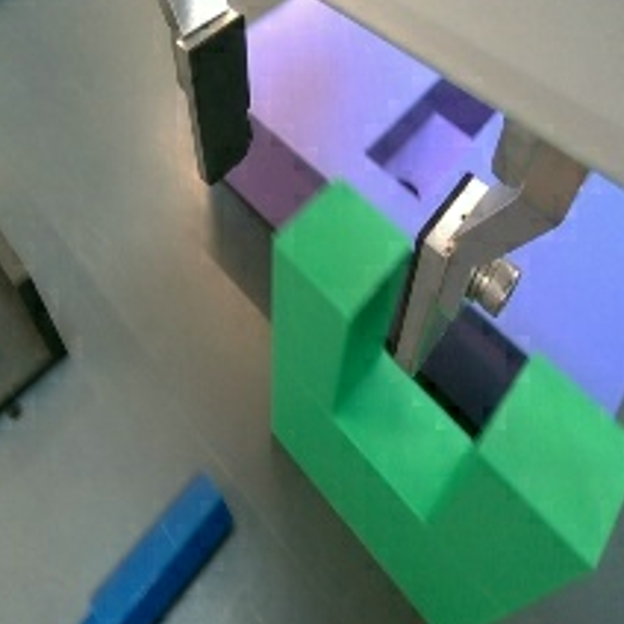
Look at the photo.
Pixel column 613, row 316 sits 193 mm from the camera.
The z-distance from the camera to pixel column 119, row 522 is 190 mm.
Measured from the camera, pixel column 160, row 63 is 337 mm away.
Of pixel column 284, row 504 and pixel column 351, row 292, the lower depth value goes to pixel column 351, row 292.
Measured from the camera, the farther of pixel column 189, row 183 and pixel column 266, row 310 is pixel column 189, row 183.
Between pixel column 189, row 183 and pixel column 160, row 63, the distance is 101 mm.
